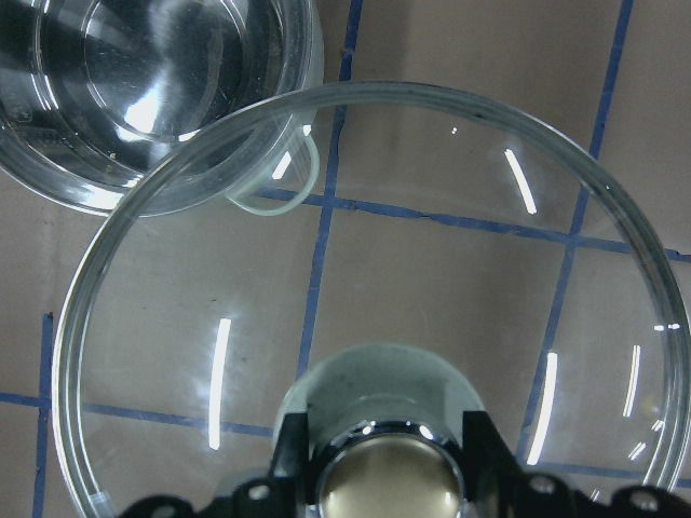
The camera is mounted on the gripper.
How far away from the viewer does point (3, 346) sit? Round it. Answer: Approx. 48 cm
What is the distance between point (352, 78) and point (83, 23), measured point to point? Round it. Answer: Approx. 22 cm
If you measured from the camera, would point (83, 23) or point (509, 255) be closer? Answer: Point (83, 23)
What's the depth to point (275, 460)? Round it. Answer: Approx. 13 cm
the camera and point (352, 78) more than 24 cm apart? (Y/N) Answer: Y
